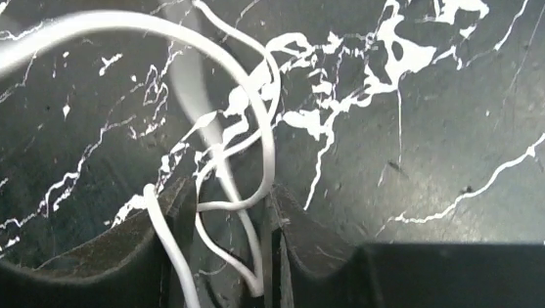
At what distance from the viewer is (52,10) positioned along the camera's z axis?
24.2 cm

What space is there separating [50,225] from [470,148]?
7.73 inches

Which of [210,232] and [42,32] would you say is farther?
[42,32]

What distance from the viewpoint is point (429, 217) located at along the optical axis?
0.550 ft

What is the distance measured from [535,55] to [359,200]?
9.0 centimetres

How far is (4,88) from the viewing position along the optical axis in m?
0.237

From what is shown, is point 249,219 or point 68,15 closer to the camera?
point 249,219

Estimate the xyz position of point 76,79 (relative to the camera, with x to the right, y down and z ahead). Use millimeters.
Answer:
(-108, -41, 225)

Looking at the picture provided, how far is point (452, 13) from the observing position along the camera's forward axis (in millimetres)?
184

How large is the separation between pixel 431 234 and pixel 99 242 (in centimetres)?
12.5

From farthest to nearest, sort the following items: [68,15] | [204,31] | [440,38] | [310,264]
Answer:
1. [68,15]
2. [204,31]
3. [440,38]
4. [310,264]

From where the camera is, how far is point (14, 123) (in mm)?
229

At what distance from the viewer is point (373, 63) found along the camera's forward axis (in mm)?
187

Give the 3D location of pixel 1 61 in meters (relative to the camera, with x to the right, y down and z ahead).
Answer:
(-0.164, -0.056, 0.243)

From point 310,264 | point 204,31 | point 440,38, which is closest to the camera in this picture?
point 310,264

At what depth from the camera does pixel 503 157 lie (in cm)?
16.6

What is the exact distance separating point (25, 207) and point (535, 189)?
0.760 ft

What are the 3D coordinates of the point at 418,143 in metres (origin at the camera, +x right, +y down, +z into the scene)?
(0.059, -0.005, 0.175)

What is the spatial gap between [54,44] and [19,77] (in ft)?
0.094

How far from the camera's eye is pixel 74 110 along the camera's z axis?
0.724 feet

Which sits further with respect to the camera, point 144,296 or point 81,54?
point 81,54

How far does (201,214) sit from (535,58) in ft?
0.499

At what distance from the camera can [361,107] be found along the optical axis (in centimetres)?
18.4
